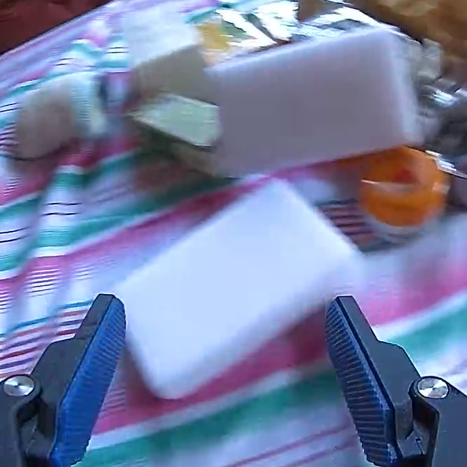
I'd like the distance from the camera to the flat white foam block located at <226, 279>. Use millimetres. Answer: Depth: 171 millimetres.
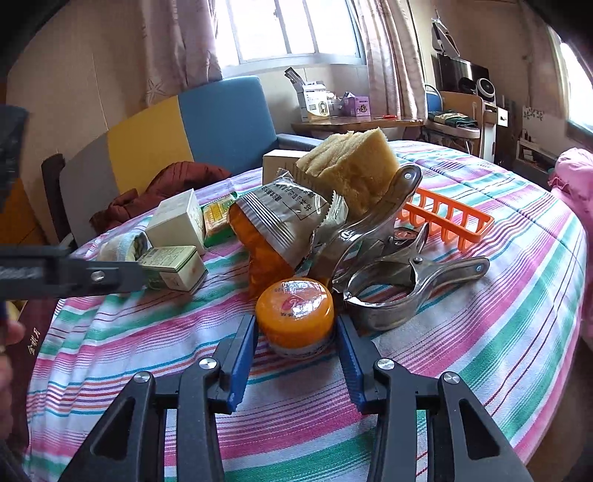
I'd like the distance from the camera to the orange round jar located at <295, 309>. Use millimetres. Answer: Depth: 106 millimetres.
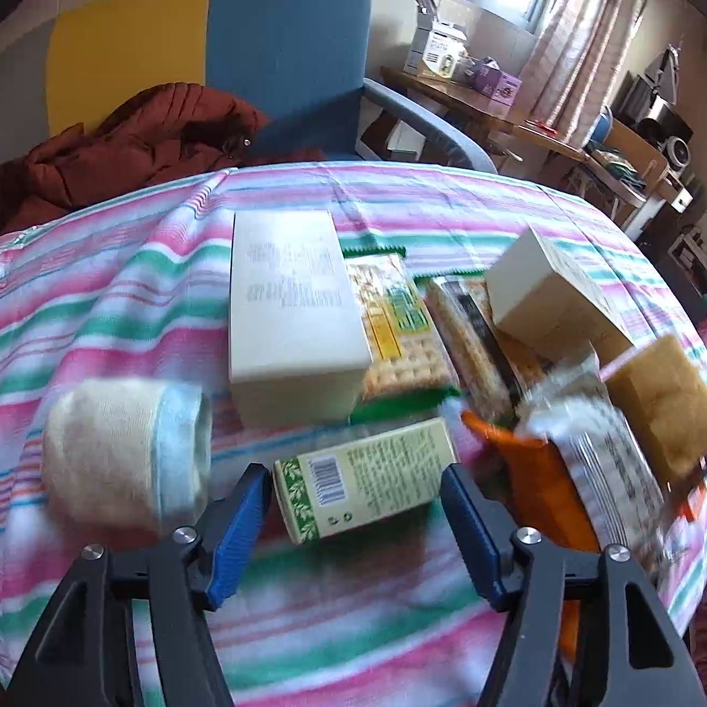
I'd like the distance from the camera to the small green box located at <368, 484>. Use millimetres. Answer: Depth: 113 millimetres.
